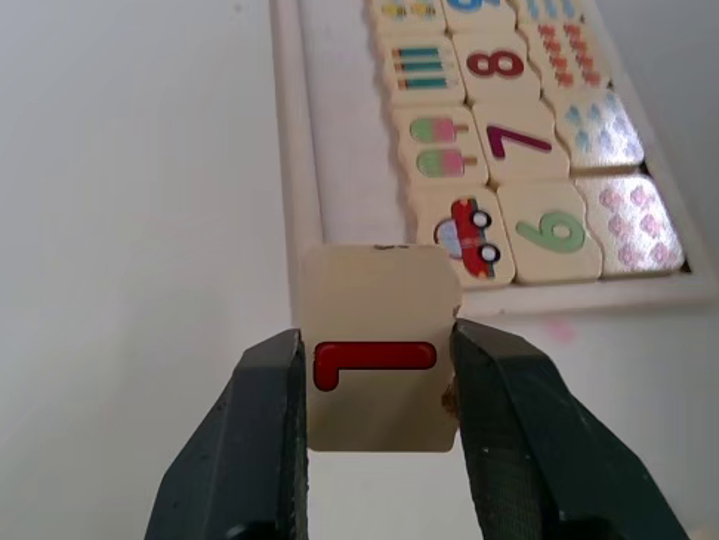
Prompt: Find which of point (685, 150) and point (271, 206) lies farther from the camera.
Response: point (685, 150)

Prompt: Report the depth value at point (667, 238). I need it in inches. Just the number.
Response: 7.4

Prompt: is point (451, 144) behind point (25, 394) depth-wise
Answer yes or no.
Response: Yes.

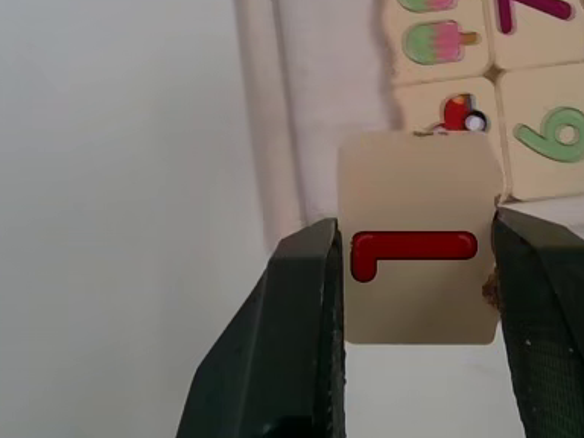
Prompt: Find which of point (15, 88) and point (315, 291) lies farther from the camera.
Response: point (15, 88)

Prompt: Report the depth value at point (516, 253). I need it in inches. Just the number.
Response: 3.3

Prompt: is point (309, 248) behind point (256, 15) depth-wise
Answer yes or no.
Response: No.

